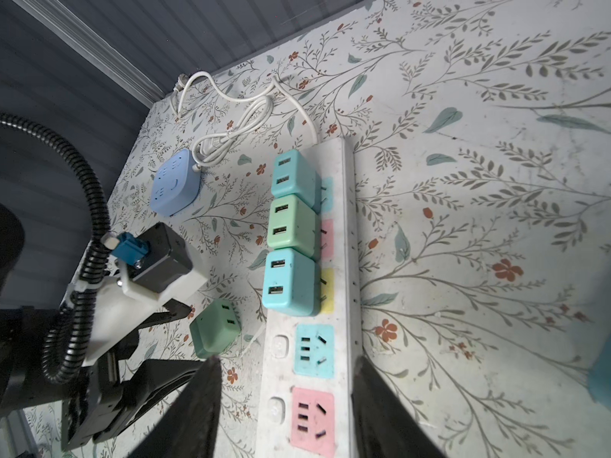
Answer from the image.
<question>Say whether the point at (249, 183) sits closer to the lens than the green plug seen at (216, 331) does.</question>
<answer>no</answer>
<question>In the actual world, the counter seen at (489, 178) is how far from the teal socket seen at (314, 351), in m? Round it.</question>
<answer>about 0.18 m</answer>
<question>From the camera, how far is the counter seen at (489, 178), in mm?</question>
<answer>about 210 mm</answer>
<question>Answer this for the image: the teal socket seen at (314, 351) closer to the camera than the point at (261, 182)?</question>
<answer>yes</answer>
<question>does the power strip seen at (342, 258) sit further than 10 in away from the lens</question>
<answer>no</answer>
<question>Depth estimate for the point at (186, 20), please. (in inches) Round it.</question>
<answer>about 19 in</answer>
